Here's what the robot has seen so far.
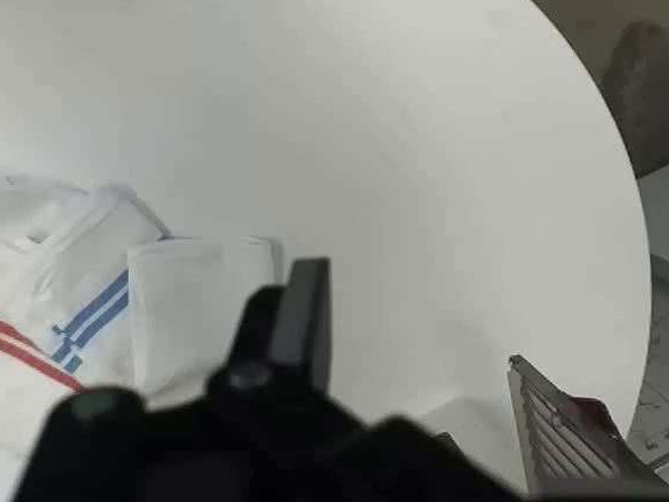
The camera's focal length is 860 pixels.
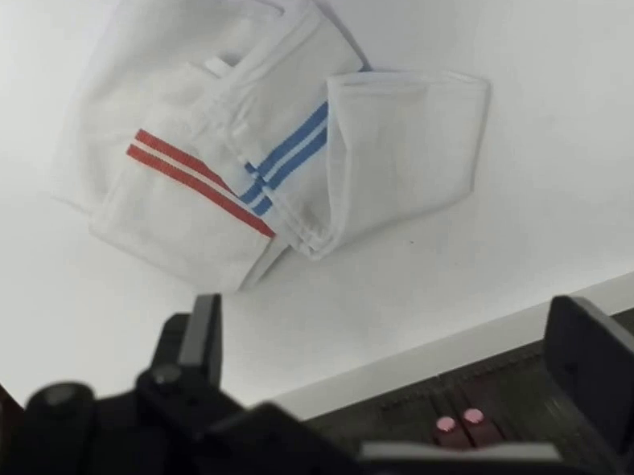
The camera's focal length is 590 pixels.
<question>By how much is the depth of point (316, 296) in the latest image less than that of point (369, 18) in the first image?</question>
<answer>23.3 cm</answer>
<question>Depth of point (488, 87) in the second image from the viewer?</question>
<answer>About 47.9 cm</answer>
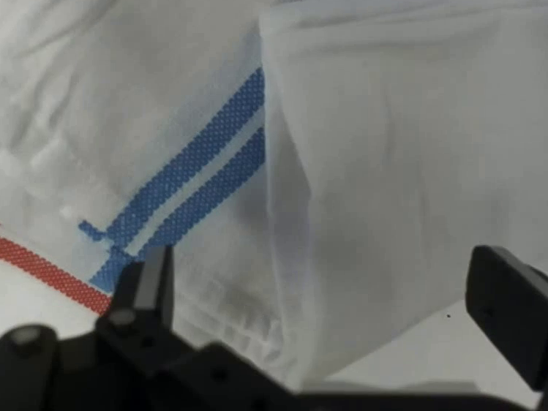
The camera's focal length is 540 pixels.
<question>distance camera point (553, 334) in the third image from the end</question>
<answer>About 87.7 cm</answer>
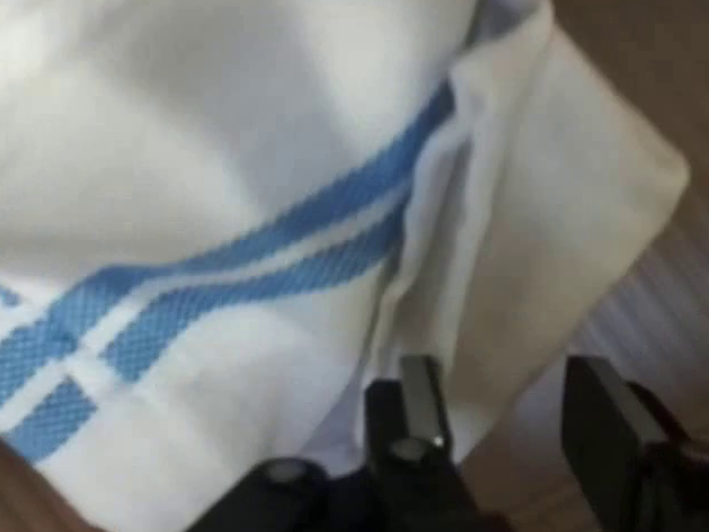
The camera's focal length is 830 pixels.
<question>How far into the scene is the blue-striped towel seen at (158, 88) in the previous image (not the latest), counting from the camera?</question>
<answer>About 17.7 cm</answer>
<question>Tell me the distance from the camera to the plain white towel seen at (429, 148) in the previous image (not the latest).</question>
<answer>About 19.4 cm</answer>
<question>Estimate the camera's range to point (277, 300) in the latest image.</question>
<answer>About 15.9 cm</answer>
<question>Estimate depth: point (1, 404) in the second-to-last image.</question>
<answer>About 8.4 cm</answer>
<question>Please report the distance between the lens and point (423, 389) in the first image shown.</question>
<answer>About 87.0 cm</answer>
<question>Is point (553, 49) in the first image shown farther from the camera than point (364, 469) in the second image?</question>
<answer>Yes</answer>
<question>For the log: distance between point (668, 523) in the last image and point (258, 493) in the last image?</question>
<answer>About 6.3 cm</answer>
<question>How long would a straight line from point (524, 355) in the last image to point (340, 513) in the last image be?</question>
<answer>About 7.4 cm</answer>
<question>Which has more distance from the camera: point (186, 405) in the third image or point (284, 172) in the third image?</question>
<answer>Point (284, 172) in the third image</answer>
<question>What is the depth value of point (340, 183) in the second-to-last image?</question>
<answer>About 18.8 cm</answer>
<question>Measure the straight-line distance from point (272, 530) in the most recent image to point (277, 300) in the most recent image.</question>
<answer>About 6.1 cm</answer>
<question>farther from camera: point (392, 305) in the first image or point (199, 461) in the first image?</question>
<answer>Point (392, 305) in the first image</answer>
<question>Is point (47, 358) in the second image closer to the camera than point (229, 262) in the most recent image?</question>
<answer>No</answer>
